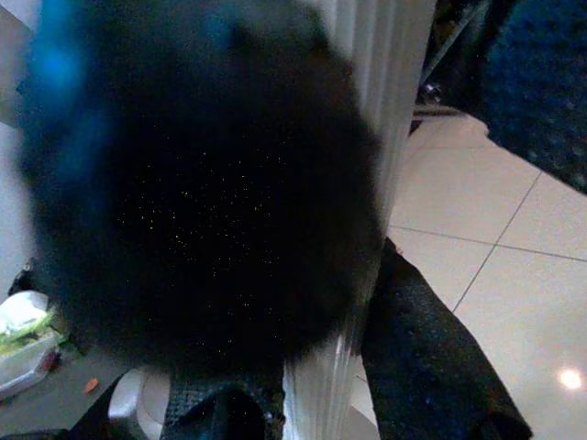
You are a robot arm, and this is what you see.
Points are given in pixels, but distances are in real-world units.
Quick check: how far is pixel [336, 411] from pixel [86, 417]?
0.272 meters.
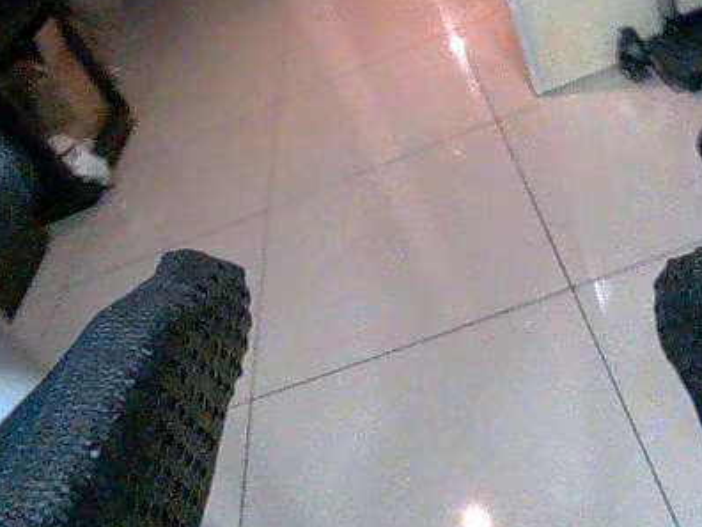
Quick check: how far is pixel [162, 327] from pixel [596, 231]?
1.049 meters.
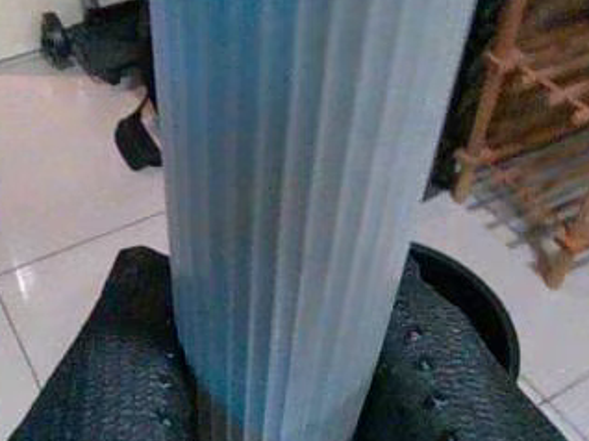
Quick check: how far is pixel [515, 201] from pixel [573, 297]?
0.178 meters.
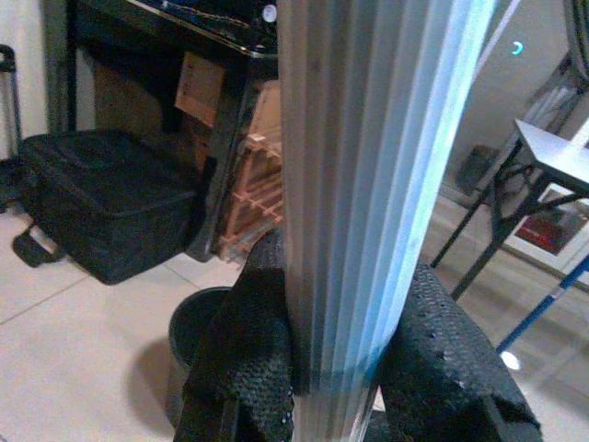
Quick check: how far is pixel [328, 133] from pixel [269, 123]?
1.089 meters.
